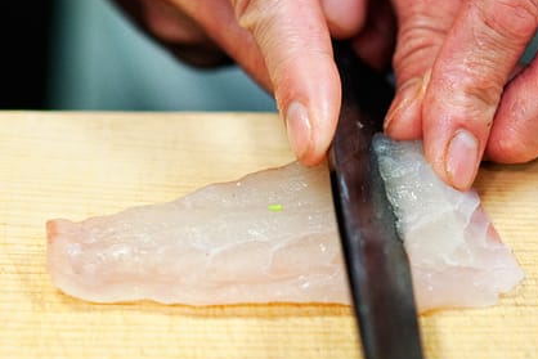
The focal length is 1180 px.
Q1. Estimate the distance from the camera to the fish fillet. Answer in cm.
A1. It's 36.1 centimetres away.

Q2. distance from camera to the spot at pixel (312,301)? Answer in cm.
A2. Approximately 35.0 centimetres.

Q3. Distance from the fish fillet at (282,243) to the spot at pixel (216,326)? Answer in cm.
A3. Approximately 3.4 centimetres.

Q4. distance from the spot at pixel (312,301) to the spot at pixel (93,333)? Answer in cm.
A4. 6.3 centimetres or so.

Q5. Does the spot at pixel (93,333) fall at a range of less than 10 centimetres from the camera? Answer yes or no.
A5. no

